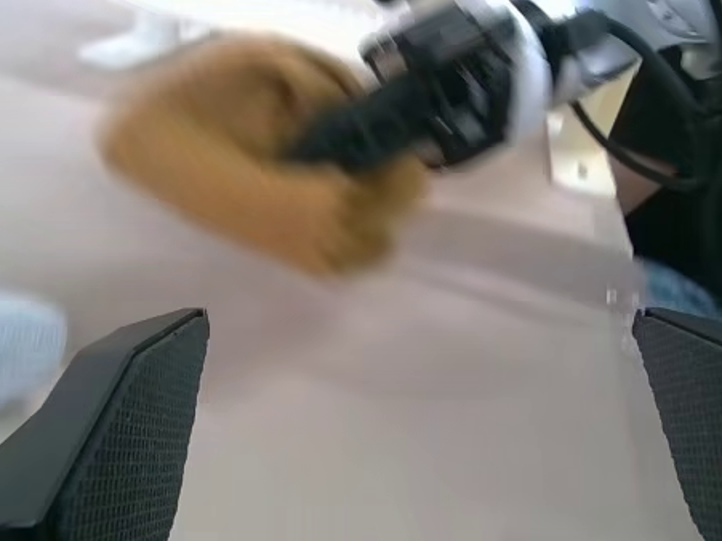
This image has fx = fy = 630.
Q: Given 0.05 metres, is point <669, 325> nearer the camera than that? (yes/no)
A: no
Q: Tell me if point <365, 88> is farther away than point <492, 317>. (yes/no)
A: no
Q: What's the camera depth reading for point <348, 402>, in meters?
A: 0.216 metres
